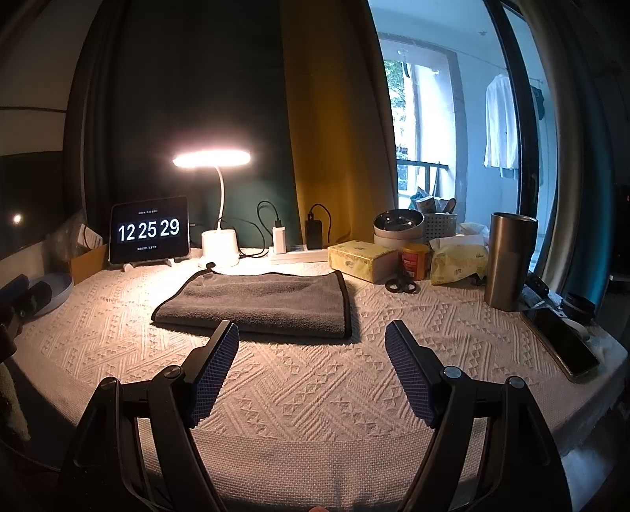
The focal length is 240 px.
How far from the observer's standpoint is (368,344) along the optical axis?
28.1 cm

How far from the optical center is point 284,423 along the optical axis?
17.4 cm

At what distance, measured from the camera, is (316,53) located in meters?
0.460

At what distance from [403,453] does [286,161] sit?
61.9 centimetres

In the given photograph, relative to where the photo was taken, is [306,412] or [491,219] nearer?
[306,412]

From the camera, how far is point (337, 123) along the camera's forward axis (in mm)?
526

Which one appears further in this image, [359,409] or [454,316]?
[454,316]

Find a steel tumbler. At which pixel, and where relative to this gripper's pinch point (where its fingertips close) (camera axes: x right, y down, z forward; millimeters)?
(508,262), offset (299, -29, 153)

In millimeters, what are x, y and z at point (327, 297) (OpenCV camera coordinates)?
(23, 63, 376)

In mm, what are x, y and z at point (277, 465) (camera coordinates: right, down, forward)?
(-27, 158, 133)

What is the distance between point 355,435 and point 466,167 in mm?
2509

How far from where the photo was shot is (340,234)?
2.101ft

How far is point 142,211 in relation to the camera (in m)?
0.553

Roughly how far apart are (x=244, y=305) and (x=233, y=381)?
14.6cm

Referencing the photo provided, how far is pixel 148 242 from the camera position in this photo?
1.797 feet

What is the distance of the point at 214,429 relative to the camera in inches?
6.26

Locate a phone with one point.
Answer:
(563, 343)

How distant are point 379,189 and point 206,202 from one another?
1.537ft
